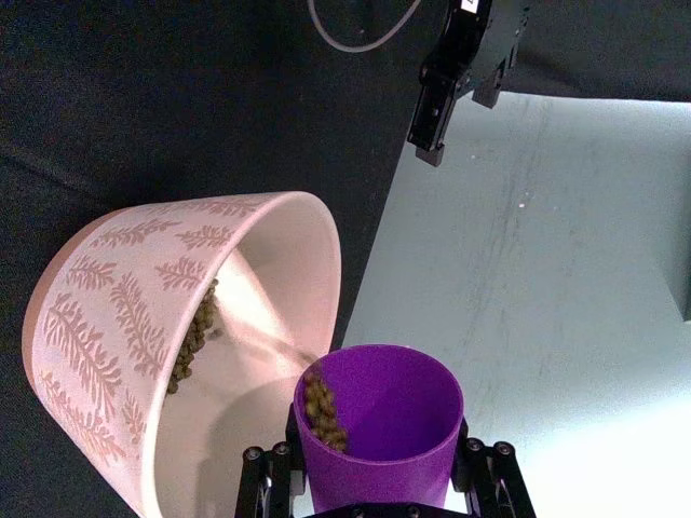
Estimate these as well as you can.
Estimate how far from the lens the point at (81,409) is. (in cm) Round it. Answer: 13 cm
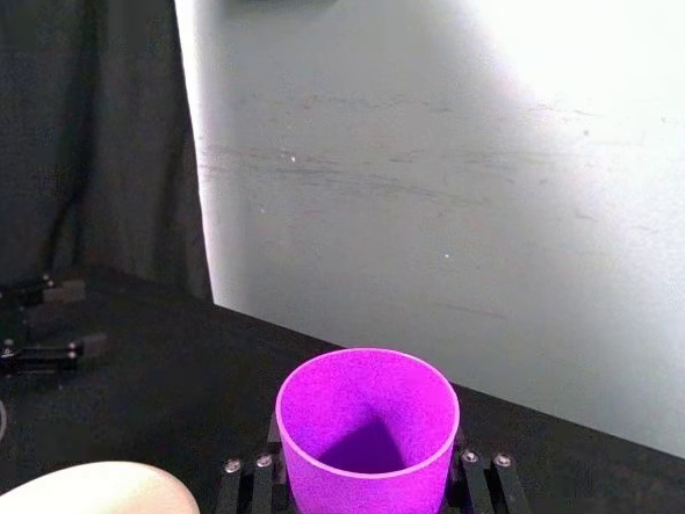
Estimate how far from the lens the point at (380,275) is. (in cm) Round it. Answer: 85 cm
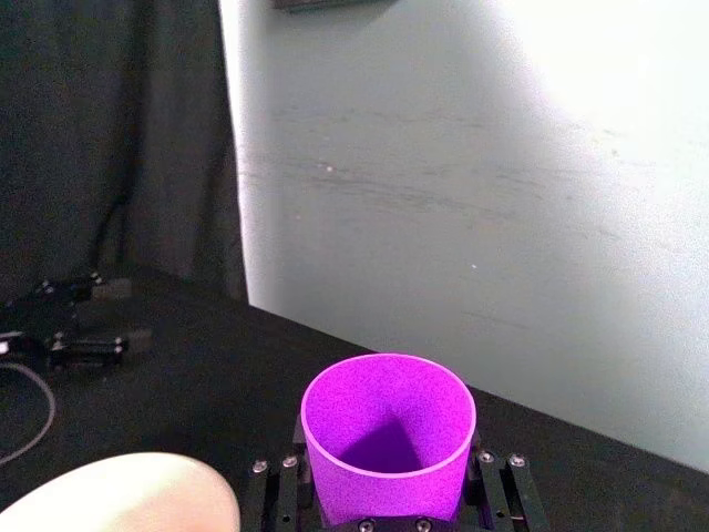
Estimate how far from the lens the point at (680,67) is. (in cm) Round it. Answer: 54 cm
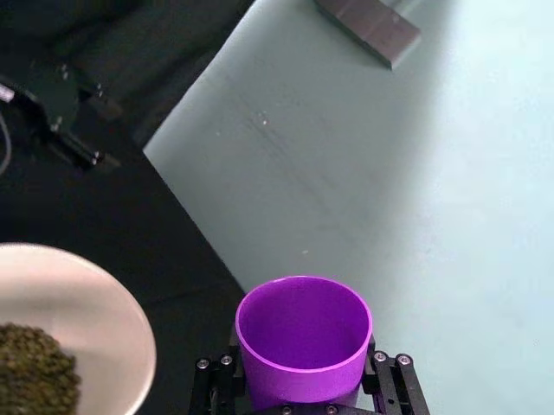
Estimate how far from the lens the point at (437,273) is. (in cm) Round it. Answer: 71 cm
